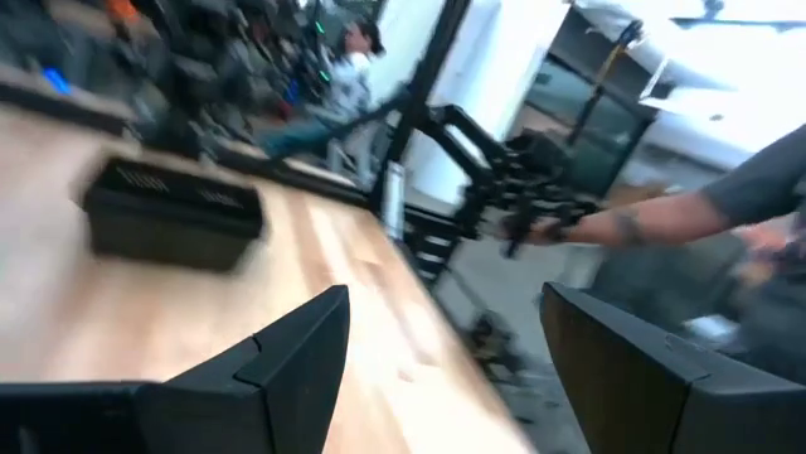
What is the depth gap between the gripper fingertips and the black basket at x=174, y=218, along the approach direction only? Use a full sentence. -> The remaining forward travel before the fingers are even with the black basket at x=174, y=218 is 24.6 cm.
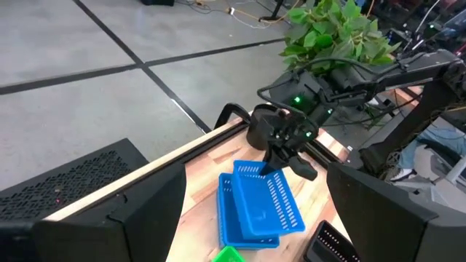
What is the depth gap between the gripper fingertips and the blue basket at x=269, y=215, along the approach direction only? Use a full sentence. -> The remaining forward travel before the fingers are even with the blue basket at x=269, y=215 is 31.1 cm.
